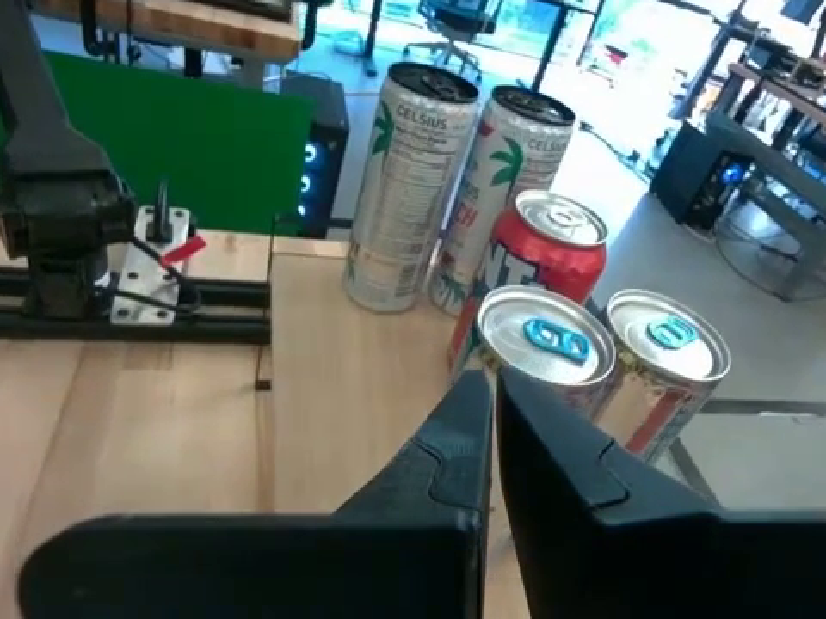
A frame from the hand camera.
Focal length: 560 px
> Say the red cola can located at (548,243) is blown rightward. Does it drift toward the middle or the edge of the image?
the edge
> Scanning the photo from top to bottom, do you reach the slim can located at (425,114) after the red cola can located at (548,243)?
no
